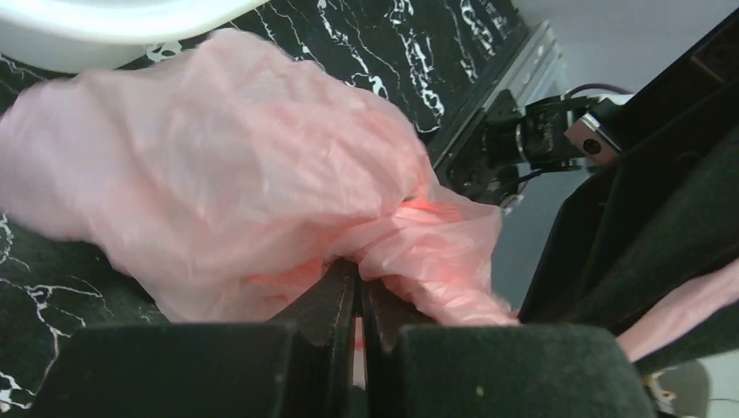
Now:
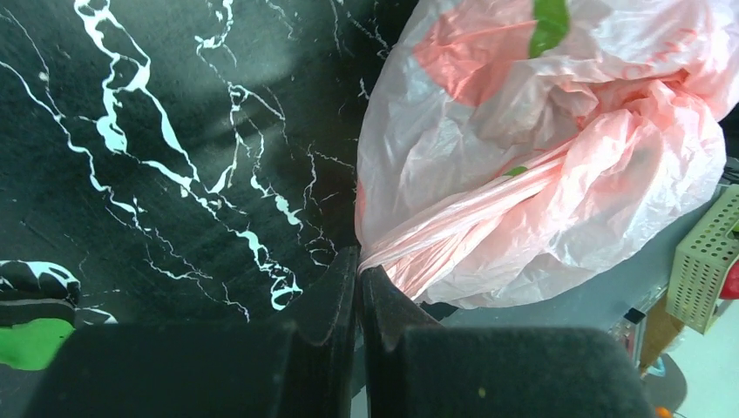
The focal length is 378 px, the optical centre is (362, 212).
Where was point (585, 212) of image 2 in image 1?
hidden
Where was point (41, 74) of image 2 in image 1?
out of view
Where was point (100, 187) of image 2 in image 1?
out of view
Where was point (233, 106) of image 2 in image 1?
[39, 305]
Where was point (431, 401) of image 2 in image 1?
on the gripper
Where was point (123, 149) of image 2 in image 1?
out of view
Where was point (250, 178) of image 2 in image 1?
hidden
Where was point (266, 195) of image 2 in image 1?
hidden
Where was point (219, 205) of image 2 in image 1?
hidden
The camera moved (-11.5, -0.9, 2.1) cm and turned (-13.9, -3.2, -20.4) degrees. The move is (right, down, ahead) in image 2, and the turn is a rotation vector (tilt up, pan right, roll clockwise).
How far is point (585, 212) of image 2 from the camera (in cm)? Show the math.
In image 1: hidden, so can't triangulate
Estimated depth ≈ 18.2 cm
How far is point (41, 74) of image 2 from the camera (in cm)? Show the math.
In image 1: out of view, so can't triangulate
Estimated depth ≈ 18.1 cm
